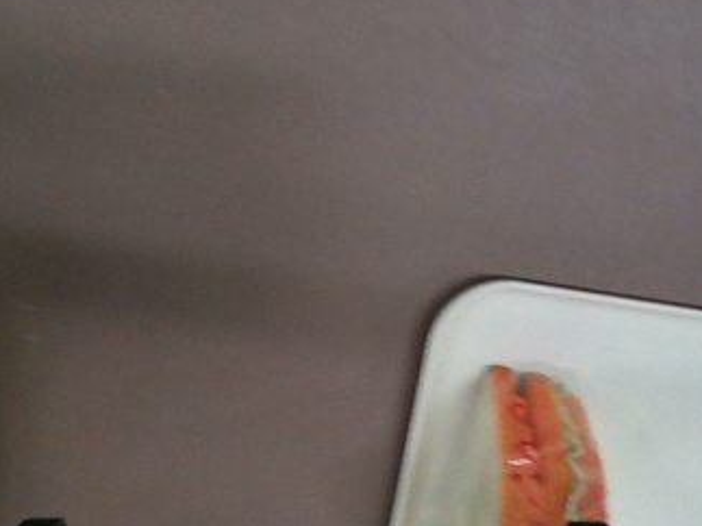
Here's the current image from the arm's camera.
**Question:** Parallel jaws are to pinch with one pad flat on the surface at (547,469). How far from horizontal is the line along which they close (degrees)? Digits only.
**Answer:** 25

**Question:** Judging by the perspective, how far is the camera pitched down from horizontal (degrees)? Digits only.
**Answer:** 75

